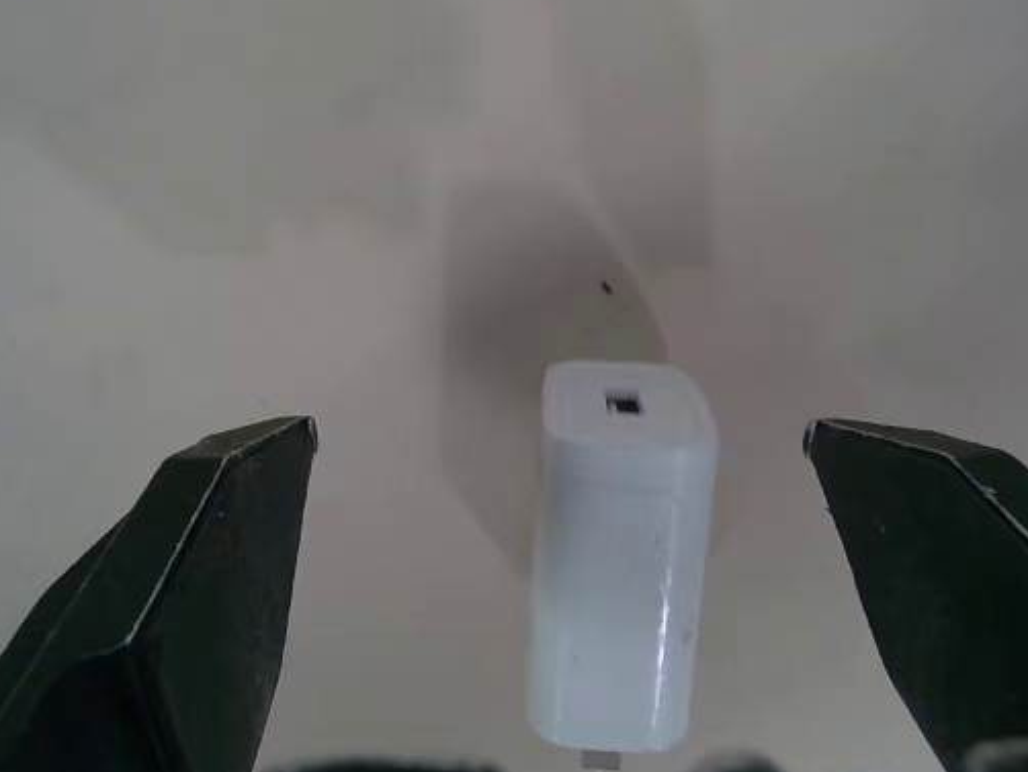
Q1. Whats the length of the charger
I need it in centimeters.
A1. In real life, the charger is about 5.8 cm long.

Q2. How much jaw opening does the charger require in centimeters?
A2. To fit around the charger, the fingers should spread 2.3 cm.

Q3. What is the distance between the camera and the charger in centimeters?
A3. From the viewpoint of this photo, the charger is 10.8 cm away.

